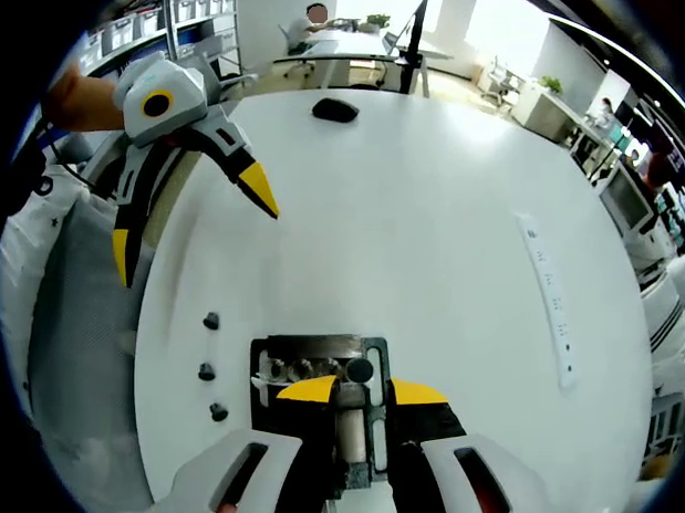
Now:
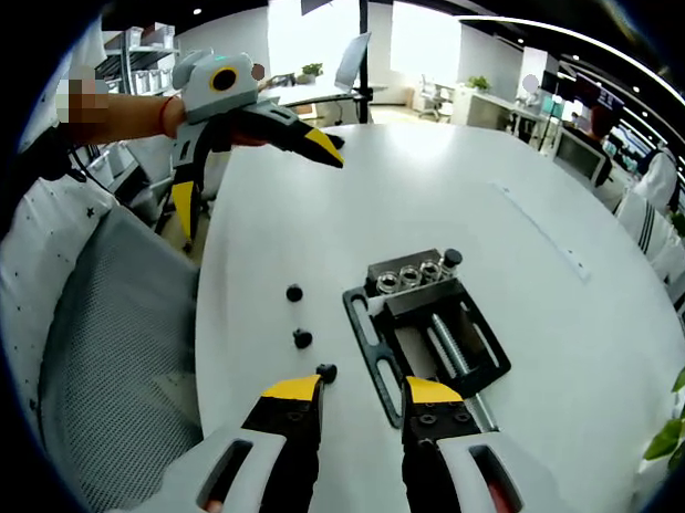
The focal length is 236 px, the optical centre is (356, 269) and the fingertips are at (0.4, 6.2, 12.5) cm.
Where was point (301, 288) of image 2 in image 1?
[220, 319]
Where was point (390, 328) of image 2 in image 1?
[273, 405]
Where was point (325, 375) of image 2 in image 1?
[214, 415]
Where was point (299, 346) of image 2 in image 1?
[203, 378]
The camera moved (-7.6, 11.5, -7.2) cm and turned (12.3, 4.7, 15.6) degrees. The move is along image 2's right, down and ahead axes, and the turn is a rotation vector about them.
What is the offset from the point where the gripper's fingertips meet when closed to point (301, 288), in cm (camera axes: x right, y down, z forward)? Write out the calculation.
In image 1: (220, 319)
Lens distortion: too large to triangulate
Depth by eye ≈ 26.3 cm
Right of the camera ≈ -6.3 cm
Down from the camera ≈ 2.1 cm
Offset = (right, down, depth) - fingertips = (-6.3, 2.1, 26.3) - (0.4, 6.2, 12.5) = (-6.7, -4.1, 13.8) cm
Would the fingertips close on that exact spot? no
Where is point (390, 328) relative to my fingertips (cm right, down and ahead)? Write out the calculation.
In image 1: (273, 405)
Lens distortion: too large to triangulate
Depth by eye ≈ 20.7 cm
Right of the camera ≈ 3.0 cm
Down from the camera ≈ 5.4 cm
Offset = (right, down, depth) - fingertips = (3.0, 5.4, 20.7) - (0.4, 6.2, 12.5) = (2.6, -0.8, 8.2) cm
Would the fingertips close on that exact spot? no
